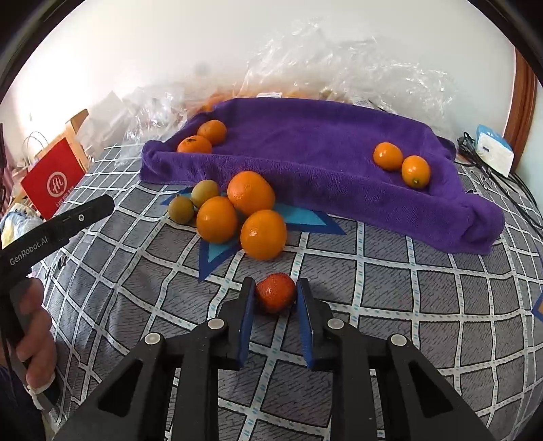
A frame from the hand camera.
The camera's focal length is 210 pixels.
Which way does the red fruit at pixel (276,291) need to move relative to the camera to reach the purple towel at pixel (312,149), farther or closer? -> farther
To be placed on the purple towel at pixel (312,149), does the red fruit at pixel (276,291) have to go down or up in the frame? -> up
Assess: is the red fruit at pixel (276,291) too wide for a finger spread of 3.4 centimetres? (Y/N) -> N
